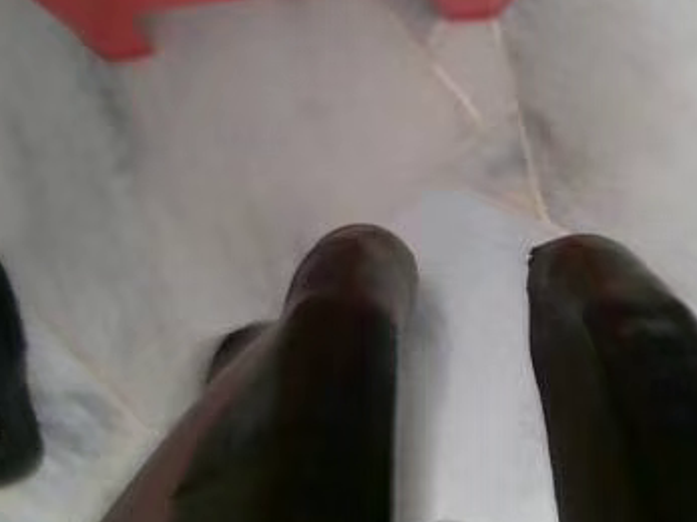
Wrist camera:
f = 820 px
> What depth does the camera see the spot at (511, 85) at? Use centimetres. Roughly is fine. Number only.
60
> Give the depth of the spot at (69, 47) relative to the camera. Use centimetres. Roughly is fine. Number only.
63
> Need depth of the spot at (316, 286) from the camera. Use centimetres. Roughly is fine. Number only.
8
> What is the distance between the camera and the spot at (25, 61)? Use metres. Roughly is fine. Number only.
0.64
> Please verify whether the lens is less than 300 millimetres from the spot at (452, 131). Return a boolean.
False
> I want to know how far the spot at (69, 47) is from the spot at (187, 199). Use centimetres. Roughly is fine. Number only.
15
